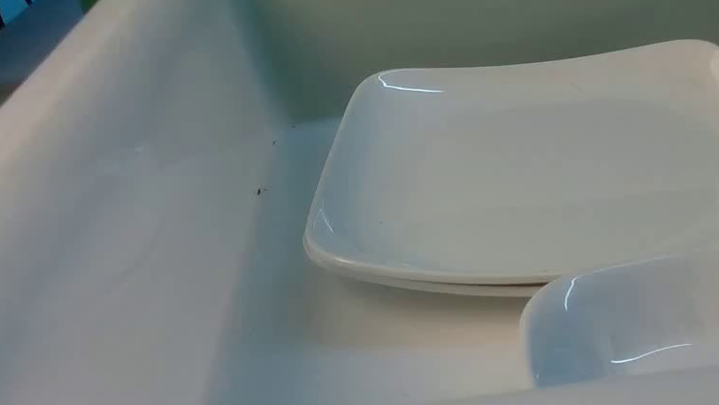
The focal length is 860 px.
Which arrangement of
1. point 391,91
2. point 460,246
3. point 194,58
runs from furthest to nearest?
point 391,91 → point 194,58 → point 460,246

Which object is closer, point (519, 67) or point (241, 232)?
point (241, 232)

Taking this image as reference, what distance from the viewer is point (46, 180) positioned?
1.007ft

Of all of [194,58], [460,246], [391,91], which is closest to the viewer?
[460,246]

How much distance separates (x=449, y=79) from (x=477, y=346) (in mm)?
242

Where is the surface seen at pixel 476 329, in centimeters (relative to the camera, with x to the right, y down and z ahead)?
(5.3, 5.7, 38.3)

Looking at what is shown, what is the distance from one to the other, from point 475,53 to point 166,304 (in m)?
0.310

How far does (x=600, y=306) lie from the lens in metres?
0.316

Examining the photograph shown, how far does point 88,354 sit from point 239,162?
0.769ft

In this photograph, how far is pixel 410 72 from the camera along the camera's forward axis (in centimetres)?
57.4

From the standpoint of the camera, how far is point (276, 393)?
37.2cm

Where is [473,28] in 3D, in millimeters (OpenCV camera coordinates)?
(78, -119, 593)

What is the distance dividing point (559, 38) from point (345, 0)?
0.484 ft

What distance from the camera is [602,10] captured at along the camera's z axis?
1.899 ft

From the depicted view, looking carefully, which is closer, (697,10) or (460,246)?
(460,246)

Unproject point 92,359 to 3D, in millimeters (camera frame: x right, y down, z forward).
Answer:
(-92, 55, 309)

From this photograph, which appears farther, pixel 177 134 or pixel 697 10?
pixel 697 10

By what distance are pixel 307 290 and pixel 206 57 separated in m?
0.156

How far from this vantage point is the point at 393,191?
0.469 meters

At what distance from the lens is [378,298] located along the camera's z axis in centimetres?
41.9

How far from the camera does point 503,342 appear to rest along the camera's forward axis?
372mm

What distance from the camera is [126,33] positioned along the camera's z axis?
0.408m
